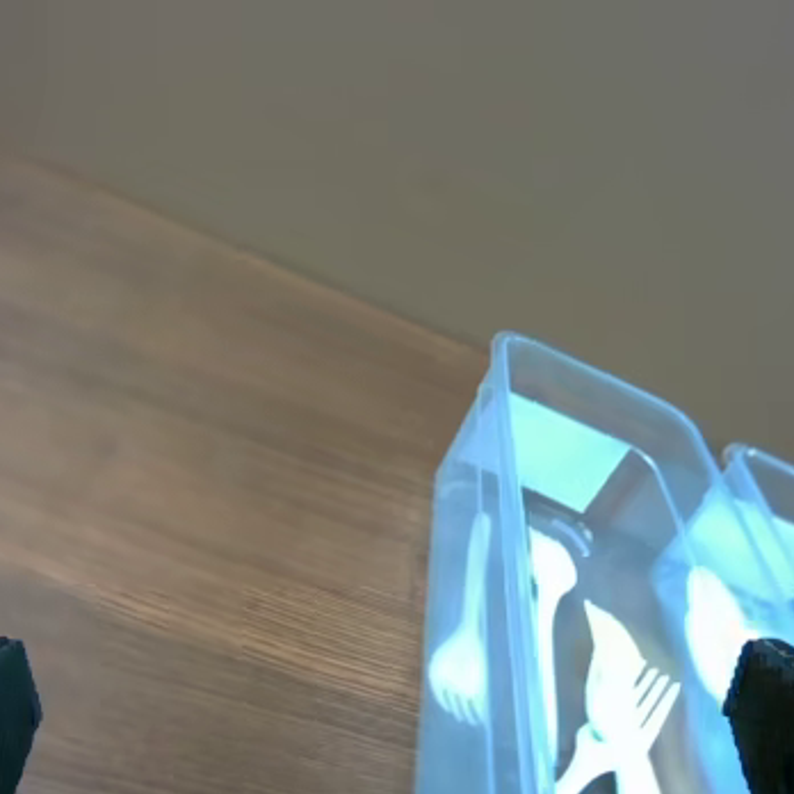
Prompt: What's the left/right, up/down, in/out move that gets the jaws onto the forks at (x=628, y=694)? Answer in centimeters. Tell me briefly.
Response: 11.8 cm right, 21.4 cm down and 19.7 cm forward in the hand's frame.

